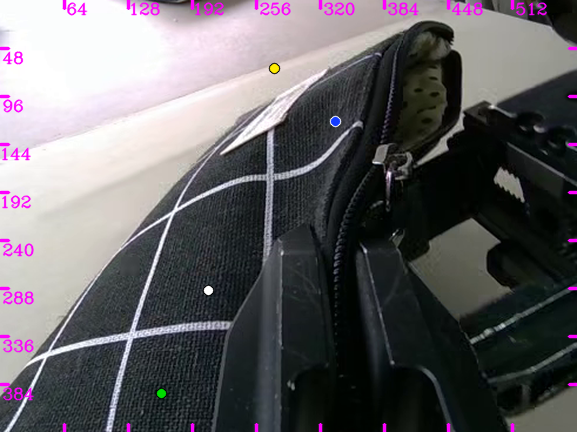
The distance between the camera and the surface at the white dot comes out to 0.11 meters.
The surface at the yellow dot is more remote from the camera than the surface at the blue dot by 0.23 meters.
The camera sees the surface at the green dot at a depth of 0.10 meters.
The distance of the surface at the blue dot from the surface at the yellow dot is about 0.24 meters.
